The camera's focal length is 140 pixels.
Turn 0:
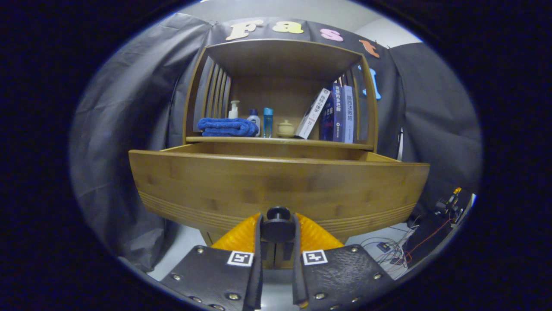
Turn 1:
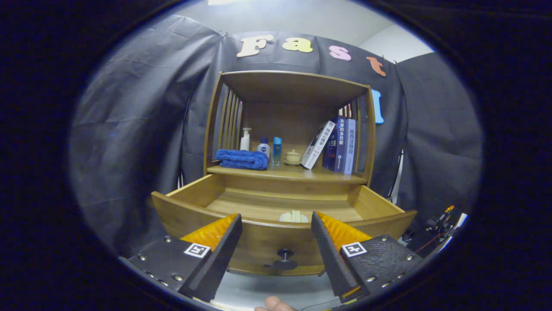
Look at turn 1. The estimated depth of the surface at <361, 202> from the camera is 38.7 centimetres.
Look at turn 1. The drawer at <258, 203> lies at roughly 46.0 centimetres from the camera.
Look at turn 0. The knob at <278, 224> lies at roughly 12.3 centimetres from the camera.
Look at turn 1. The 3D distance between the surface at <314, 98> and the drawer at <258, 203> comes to 57.2 centimetres.
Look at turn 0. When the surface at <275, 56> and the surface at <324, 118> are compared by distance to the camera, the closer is the surface at <275, 56>.
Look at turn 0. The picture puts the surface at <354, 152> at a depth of 37.0 centimetres.
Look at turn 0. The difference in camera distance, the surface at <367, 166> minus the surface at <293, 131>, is -42.7 centimetres.
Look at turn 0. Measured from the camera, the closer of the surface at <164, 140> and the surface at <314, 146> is the surface at <314, 146>.
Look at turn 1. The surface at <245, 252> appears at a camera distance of 19.4 centimetres.
